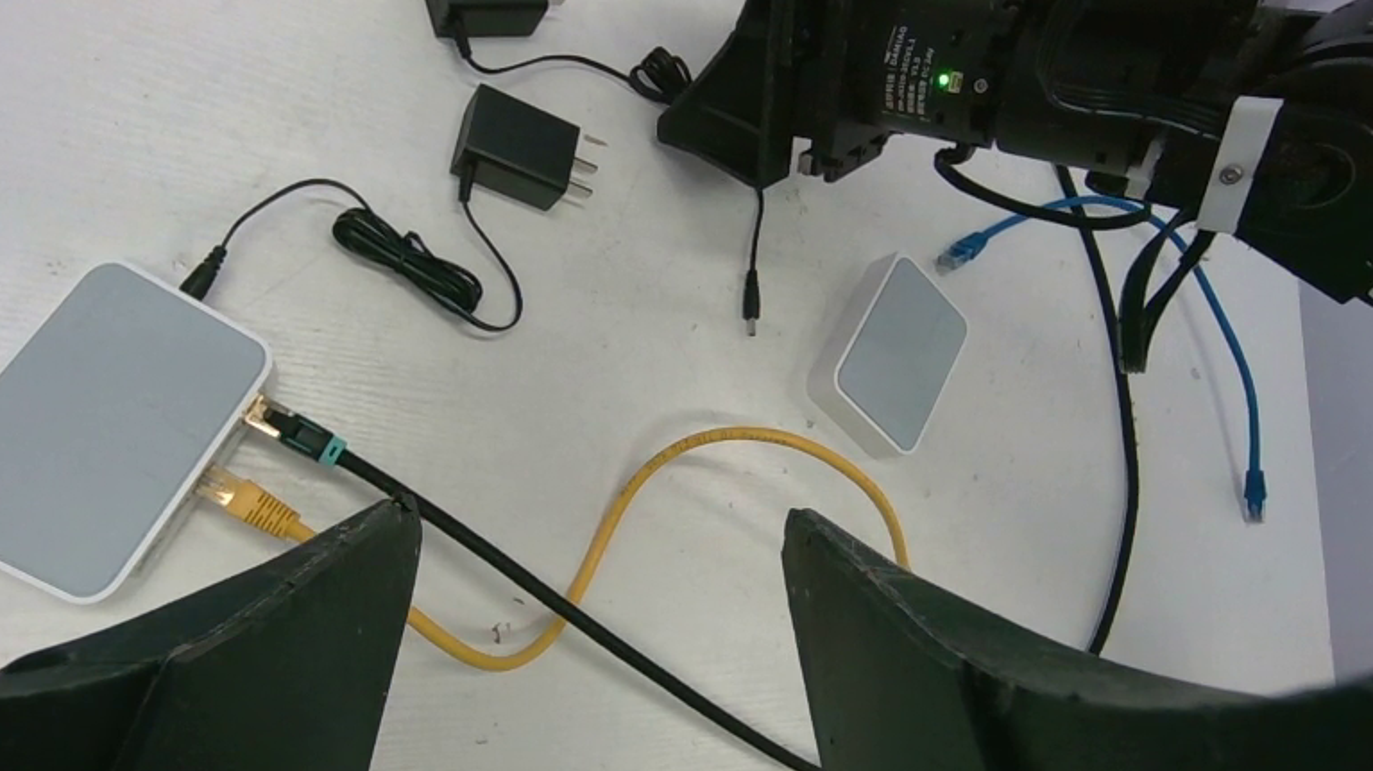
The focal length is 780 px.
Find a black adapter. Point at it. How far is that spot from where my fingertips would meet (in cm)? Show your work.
Where the fingertips would meet: pixel (597, 520), depth: about 14.9 cm
Black adapter: pixel (514, 152), depth: about 33.3 cm
Ahead = object depth - fingertip depth = 33.3 - 14.9 = 18.4 cm
Right of the fingertips: about -4.2 cm
Down from the fingertips: about -13.7 cm
Distance = sqrt(ahead^2 + right^2 + down^2) = sqrt(18.4^2 + (-4.2)^2 + (-13.7)^2) = 23.3 cm
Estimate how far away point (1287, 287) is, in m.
0.695
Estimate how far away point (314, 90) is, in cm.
32.3
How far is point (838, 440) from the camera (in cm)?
43.0
